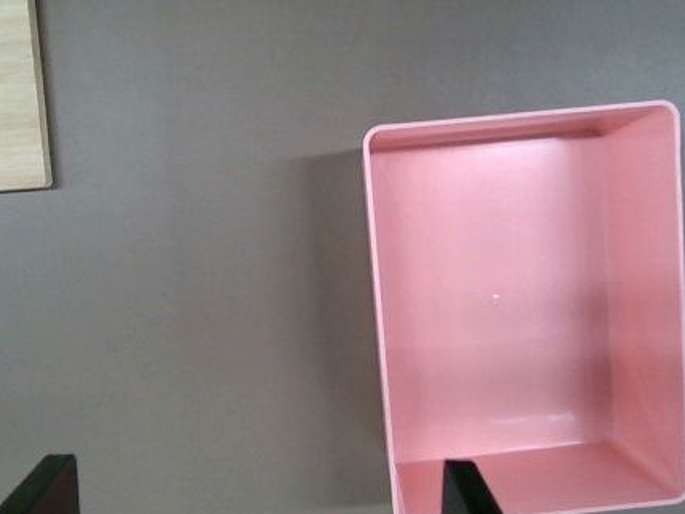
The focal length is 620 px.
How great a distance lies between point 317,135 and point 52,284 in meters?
0.277

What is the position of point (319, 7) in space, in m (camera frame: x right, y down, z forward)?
(-0.021, -0.221, 0.542)

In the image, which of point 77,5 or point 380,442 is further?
point 380,442

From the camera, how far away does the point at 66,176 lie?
0.540 meters

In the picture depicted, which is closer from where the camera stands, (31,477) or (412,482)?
(31,477)

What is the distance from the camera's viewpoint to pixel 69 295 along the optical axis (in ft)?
1.809

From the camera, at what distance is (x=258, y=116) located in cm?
54.8

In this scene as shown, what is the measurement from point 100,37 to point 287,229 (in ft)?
0.777

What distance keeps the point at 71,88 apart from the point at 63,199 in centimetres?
9.8

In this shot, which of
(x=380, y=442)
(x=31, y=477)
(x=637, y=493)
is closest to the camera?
(x=31, y=477)

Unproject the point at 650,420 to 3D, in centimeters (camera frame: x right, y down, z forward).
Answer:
(26.6, 14.1, 55.1)

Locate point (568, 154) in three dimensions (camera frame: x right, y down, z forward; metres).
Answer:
(0.206, -0.094, 0.574)

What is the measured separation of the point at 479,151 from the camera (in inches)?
22.33

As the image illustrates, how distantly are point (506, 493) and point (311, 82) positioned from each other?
0.391 metres

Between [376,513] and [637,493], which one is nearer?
[637,493]

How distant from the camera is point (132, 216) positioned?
1.800 feet

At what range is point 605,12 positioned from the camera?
563 millimetres

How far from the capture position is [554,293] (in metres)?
0.587

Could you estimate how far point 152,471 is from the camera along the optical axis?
22.66 inches

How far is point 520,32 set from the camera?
0.559 meters

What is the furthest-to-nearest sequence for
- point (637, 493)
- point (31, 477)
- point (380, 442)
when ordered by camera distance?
point (380, 442), point (637, 493), point (31, 477)

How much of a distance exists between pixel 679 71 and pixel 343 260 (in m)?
0.350

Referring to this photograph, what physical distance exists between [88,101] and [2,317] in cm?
21.3
